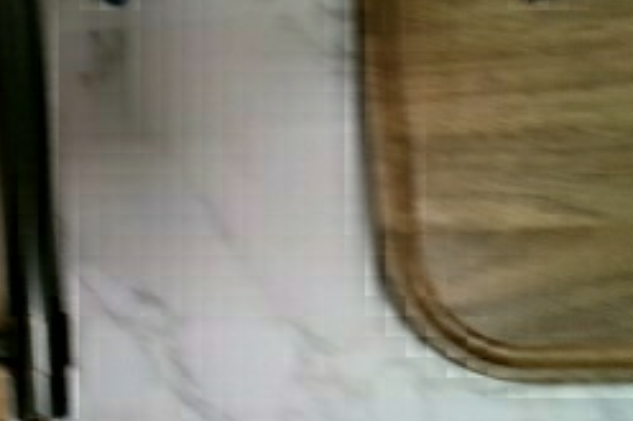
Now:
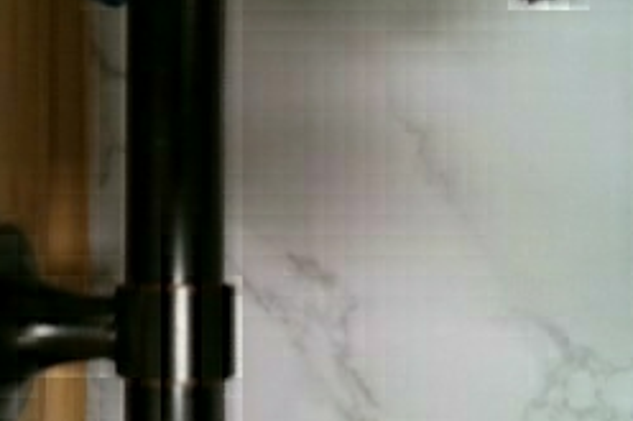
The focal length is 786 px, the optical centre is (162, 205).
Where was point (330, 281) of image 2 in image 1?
[162, 307]
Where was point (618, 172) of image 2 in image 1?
[335, 223]
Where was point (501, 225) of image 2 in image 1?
[266, 262]
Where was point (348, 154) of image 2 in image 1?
[168, 221]
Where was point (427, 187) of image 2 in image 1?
[219, 240]
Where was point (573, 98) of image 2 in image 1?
[305, 177]
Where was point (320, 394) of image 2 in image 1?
[159, 381]
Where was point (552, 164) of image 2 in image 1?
[295, 221]
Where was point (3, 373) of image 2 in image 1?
out of view
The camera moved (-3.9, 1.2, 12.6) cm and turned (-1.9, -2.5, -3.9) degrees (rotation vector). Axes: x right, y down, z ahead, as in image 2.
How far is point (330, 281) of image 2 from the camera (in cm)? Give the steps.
Match in image 1: (162, 307)
Lens distortion: small
Corrected for the turn = (162, 307) rotated by (1.9, 2.5, 3.9) degrees = (190, 282)
Shift in x = 190 - 330 = -140 px
Pixels from centre = 190 - 162 = 28 px
Depth = (focal length * move right - pixels from centre * move ahead) / shift = (786 * (-3.9) - 28 * 12.6) / (-140) = (-3065.4 - 352.8) / (-140) = -3418.2 / (-140) = 24.4 cm
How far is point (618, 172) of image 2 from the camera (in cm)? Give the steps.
Match in image 1: (335, 223)
Lens distortion: small
Corrected for the turn = (335, 223) rotated by (1.9, 2.5, 3.9) degrees = (370, 210)
Shift in x = 370 - 618 = -248 px
Pixels from centre = 370 - 162 = 208 px
Depth = (focal length * move right - pixels from centre * move ahead) / shift = (786 * (-3.9) - 208 * 12.6) / (-248) = (-3065.4 - 2620.8) / (-248) = -5686.2 / (-248) = 22.9 cm
